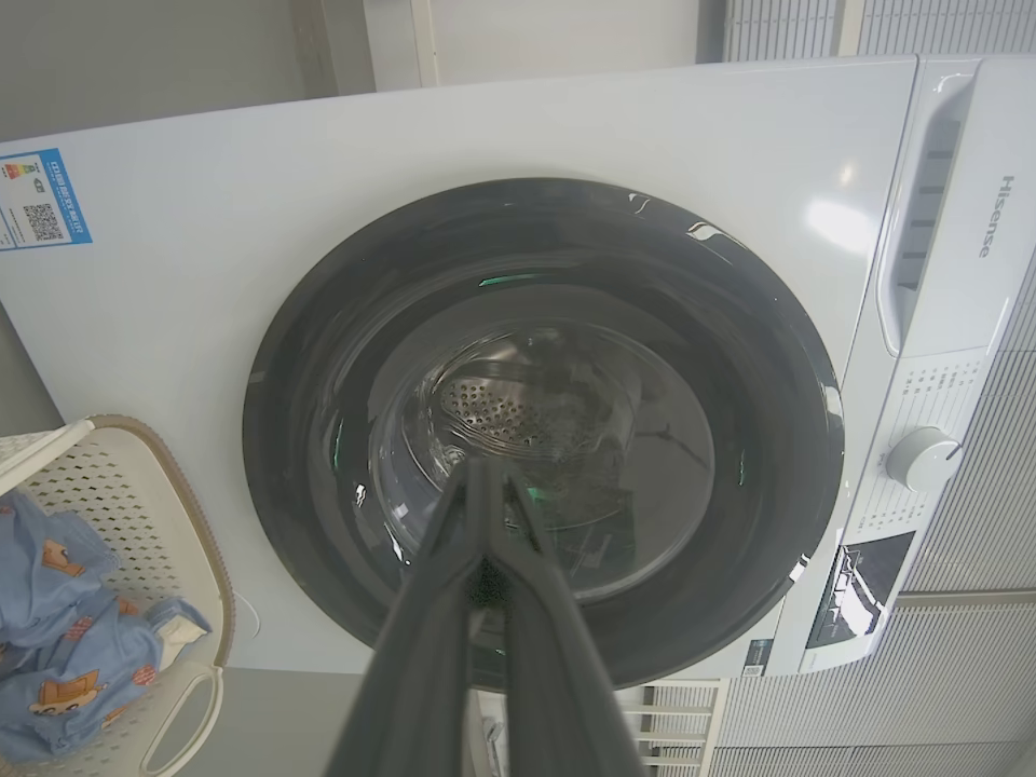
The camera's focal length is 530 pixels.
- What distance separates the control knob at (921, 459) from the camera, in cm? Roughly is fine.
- 43 cm
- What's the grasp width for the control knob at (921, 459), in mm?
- 51 mm
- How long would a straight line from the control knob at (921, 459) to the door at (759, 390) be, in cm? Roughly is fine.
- 17 cm
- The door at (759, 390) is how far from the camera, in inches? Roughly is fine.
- 15 in
